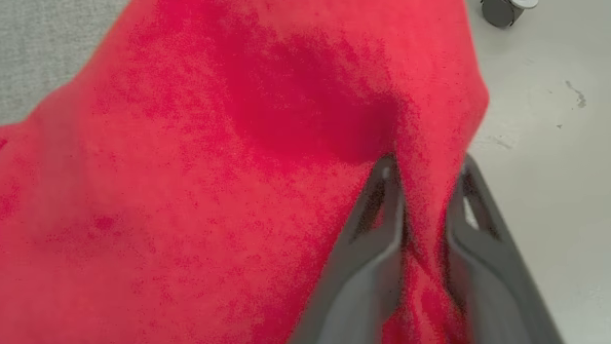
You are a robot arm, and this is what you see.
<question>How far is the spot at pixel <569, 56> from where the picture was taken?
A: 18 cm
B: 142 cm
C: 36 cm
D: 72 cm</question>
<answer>D</answer>
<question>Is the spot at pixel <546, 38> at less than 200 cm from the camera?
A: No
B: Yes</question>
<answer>B</answer>
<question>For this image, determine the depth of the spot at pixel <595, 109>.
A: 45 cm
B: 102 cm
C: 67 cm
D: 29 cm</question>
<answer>C</answer>
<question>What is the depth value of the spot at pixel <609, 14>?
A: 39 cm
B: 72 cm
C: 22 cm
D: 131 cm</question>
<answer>B</answer>
